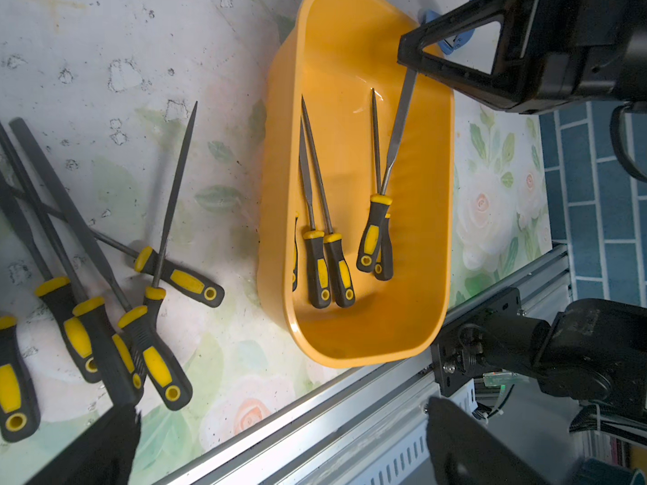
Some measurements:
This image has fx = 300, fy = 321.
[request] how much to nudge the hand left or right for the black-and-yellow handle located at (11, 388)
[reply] 5.5 in left, approximately.
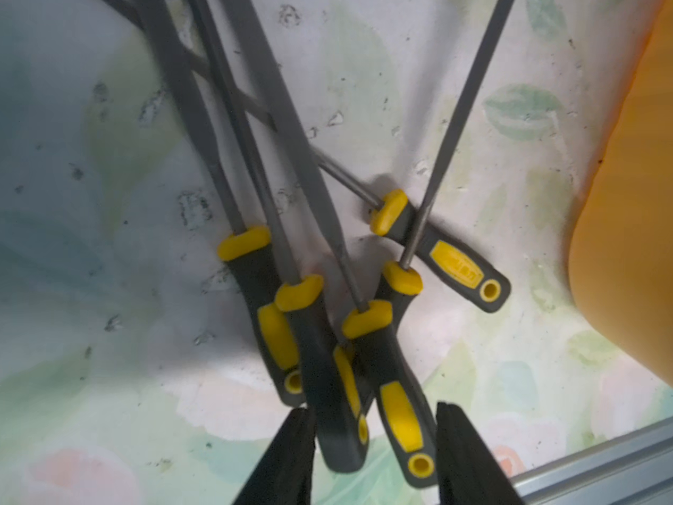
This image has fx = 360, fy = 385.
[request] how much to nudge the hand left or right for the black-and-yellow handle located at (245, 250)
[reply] 1.6 in left, approximately.
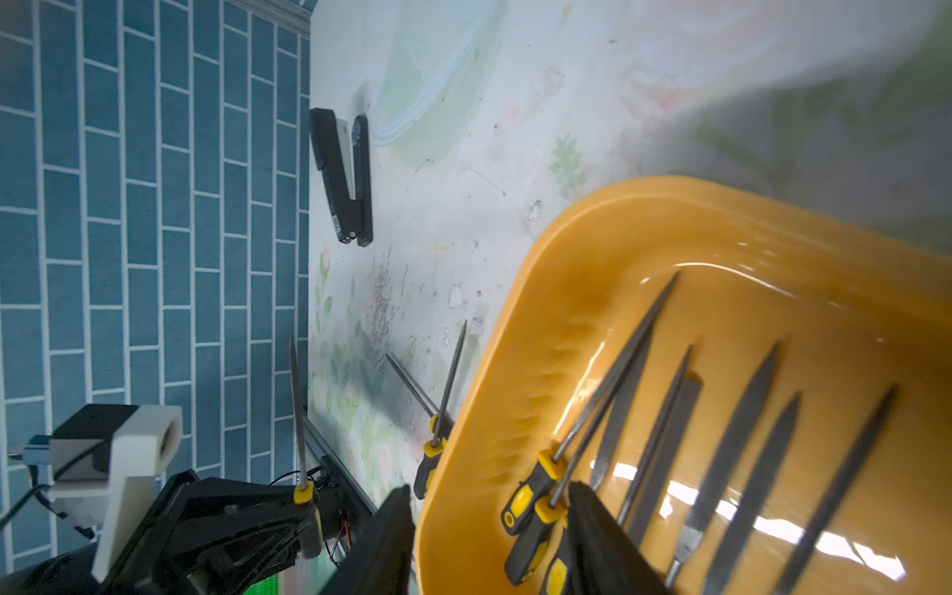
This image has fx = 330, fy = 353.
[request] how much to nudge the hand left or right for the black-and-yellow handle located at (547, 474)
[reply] 1.5 in right, approximately.
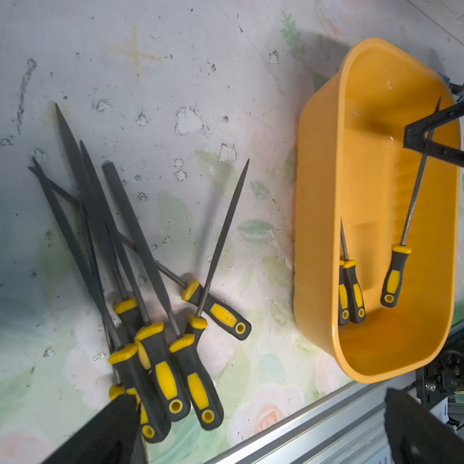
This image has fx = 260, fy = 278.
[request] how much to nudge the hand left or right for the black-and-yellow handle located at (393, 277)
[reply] 5.1 in right, approximately.
